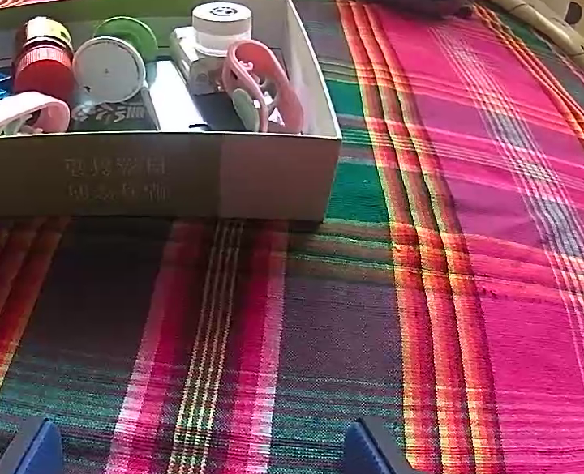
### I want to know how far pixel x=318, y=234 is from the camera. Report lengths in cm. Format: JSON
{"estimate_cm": 17.3}

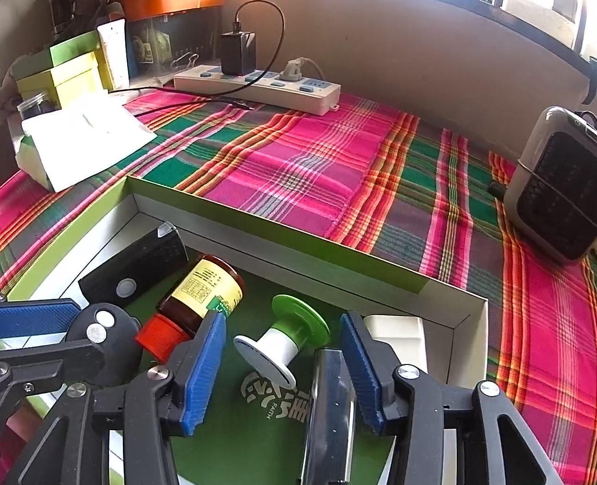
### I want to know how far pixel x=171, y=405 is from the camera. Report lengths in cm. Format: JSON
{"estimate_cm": 6.5}

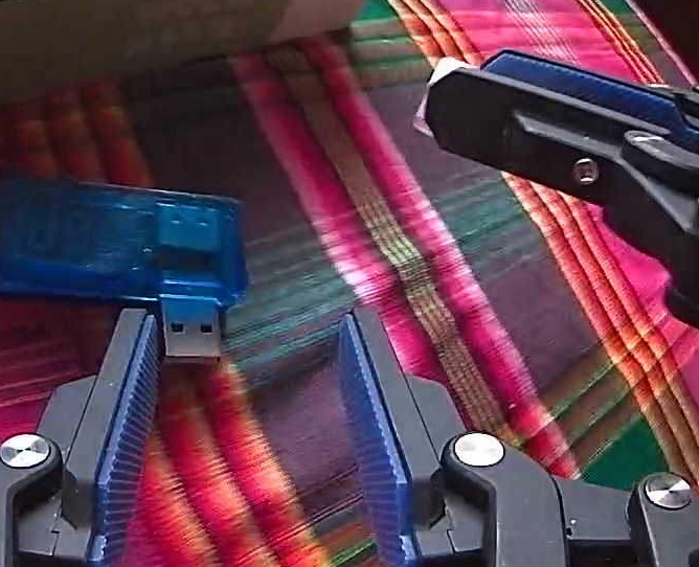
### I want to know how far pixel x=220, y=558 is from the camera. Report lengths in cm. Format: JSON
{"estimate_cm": 11.7}

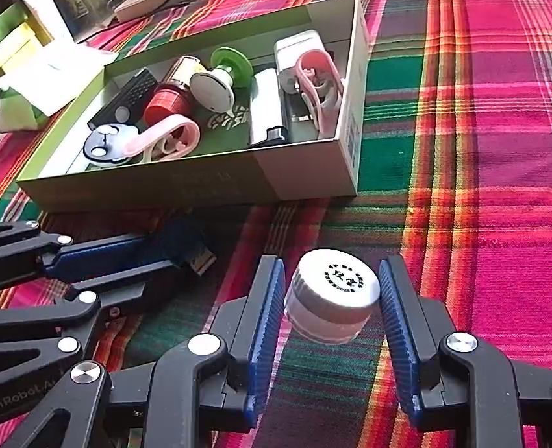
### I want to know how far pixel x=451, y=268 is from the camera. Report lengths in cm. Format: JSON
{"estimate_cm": 14.1}

